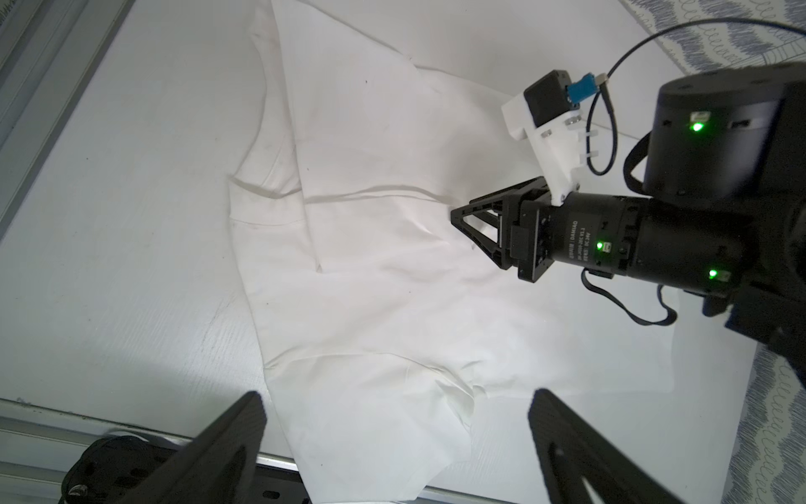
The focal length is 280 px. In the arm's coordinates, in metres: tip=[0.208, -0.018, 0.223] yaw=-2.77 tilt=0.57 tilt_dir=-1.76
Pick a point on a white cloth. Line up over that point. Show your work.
White cloth: pixel (396, 326)
Where the gripper would land: (332, 297)
Gap right in the picture ≈ 0.070 m
Gap up in the picture ≈ -0.035 m
Picture right, in the arm's axes = (cos(yaw), sin(yaw)) = (cos(-2.77), sin(-2.77)) = (-0.932, -0.363)
Picture up, in the arm's axes = (-sin(yaw), cos(yaw)) = (0.363, -0.932)
Move = gap right × picture right + gap up × picture up = 0.070 × (-0.932, -0.363) + (-0.035) × (0.363, -0.932) = (-0.078, 0.007) m
New position = tip + move = (0.208, -0.018) + (-0.078, 0.007) = (0.130, -0.011) m
Distance to move = √((-0.078)² + 0.007²) = 0.078 m
Lined up to begin with (within 0.02 m)? 0.078 ≥ 0.02, so no
